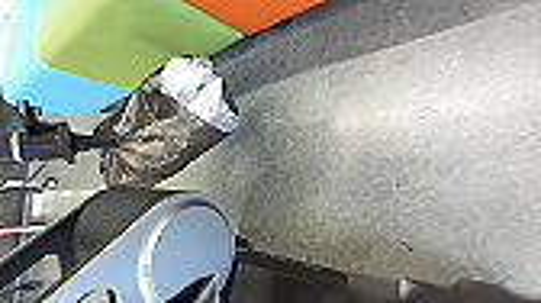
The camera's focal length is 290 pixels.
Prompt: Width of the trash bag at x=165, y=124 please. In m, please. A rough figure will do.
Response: 0.21 metres

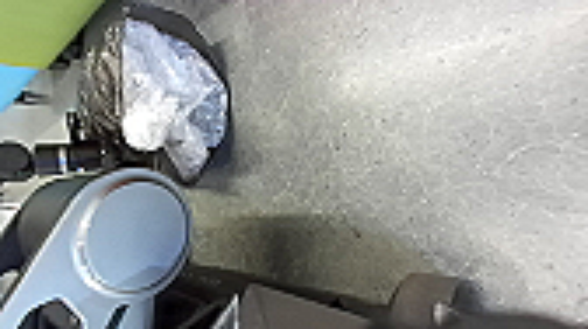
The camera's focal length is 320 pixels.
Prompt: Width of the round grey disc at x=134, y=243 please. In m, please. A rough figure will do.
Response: 0.09 metres

